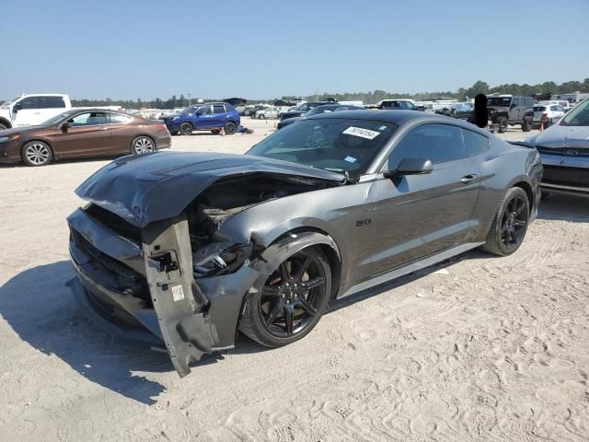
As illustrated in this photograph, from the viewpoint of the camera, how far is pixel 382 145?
13.0 ft

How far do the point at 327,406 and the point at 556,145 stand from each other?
6.26 meters

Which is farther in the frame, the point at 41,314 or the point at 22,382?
the point at 41,314

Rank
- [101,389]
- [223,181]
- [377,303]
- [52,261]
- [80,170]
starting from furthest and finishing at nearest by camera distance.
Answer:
[80,170], [52,261], [377,303], [223,181], [101,389]

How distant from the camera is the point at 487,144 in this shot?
199 inches

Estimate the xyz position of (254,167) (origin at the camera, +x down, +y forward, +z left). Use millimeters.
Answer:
(-373, 3293, 277)

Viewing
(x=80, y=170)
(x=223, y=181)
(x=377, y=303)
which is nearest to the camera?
(x=223, y=181)

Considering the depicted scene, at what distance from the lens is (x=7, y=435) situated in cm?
250

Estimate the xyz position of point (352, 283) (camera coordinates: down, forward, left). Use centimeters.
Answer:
(48, 368, -45)

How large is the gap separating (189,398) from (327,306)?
1.22 m

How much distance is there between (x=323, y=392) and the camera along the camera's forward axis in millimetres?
2863

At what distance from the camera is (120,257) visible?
296 centimetres

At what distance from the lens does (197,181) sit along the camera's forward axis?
2957 millimetres

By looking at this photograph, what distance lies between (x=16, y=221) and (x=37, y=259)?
1.92 metres

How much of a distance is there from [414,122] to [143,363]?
2935mm

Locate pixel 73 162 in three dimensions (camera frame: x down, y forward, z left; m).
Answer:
(-1.56, 12.73, 5.92)

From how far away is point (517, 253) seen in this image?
5.38 metres

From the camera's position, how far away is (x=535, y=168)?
5520 millimetres

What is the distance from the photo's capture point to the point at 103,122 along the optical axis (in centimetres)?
1293

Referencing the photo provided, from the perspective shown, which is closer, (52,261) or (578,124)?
(52,261)

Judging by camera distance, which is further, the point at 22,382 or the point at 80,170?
the point at 80,170

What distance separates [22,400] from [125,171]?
1597 mm

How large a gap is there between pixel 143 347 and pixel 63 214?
4.54 m
